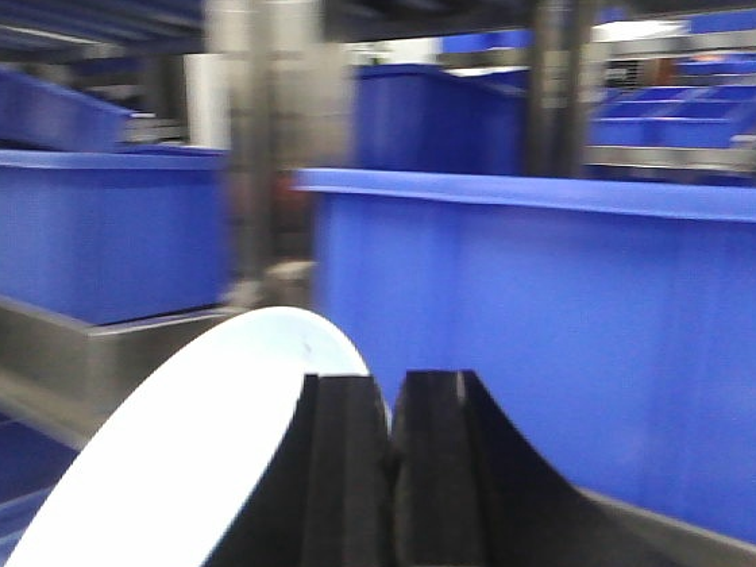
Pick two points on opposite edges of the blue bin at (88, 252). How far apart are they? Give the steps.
Physical size ≈ 15.1 cm
Edge pixels: (87, 321), (91, 154)
Size in pixels = √((91 - 87)² + (321 - 154)²) = 167 px
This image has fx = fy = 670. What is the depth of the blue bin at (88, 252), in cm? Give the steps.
Distance = focal length · physical size / size in pixels = 670 · 15.1 / 167 = 60.6 cm
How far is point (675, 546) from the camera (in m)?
0.333
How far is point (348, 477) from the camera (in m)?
0.085
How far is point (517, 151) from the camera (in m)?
1.032
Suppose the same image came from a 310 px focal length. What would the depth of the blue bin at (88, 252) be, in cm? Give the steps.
Distance = focal length · physical size / size in pixels = 310 · 15.1 / 167 = 28.0 cm
